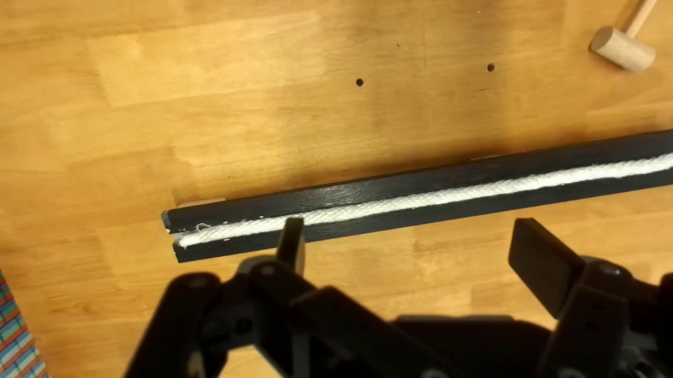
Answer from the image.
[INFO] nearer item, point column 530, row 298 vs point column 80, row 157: point column 80, row 157
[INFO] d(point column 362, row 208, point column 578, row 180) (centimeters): 25.5
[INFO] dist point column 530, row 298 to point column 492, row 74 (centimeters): 32.8
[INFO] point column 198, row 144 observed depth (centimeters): 48.8
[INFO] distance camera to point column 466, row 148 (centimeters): 49.7
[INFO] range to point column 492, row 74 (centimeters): 46.8
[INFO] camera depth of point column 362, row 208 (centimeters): 45.7
